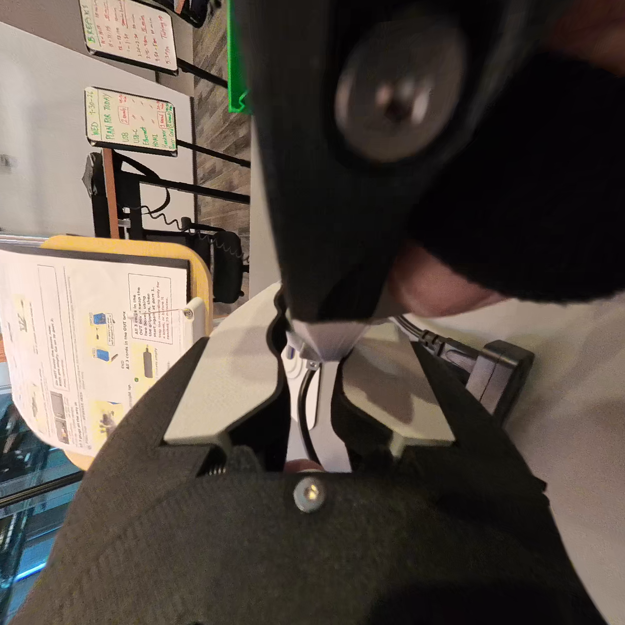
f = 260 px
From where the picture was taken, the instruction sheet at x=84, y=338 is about 34.2 centimeters away.
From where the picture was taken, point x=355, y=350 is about 8.8 centimeters away.
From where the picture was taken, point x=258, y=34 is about 2.6 centimeters away.
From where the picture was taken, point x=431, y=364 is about 8.2 centimeters away.
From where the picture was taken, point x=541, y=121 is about 3.0 centimeters away.
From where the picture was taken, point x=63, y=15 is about 451.0 centimeters away.
